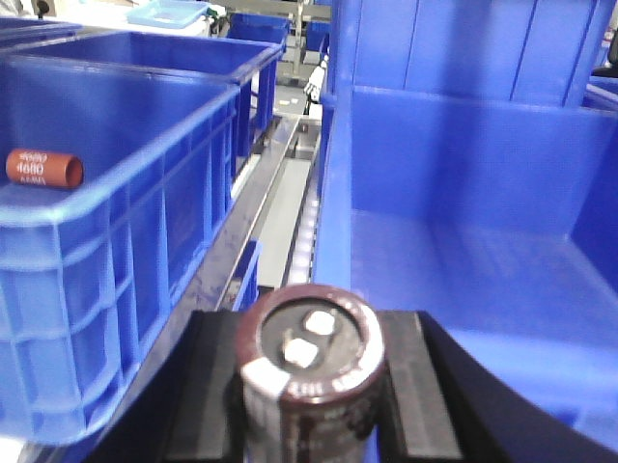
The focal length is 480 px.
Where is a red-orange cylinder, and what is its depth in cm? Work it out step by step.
Position in the image: (43, 169)
Edges: (42, 186), (46, 152)
Apparent span = √((46 − 42)² + (186 − 152)²) = 34 px
Physical span ≈ 4.3 cm
Distance = focal length × physical span ÷ apparent span = 480 × 4.3 ÷ 34 = 60.7 cm
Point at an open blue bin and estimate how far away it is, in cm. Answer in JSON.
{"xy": [463, 164], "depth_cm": 59.5}
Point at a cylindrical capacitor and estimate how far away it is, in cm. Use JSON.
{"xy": [311, 370], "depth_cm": 8.3}
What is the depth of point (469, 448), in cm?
7.4
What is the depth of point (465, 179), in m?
0.60
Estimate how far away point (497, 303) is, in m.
0.49
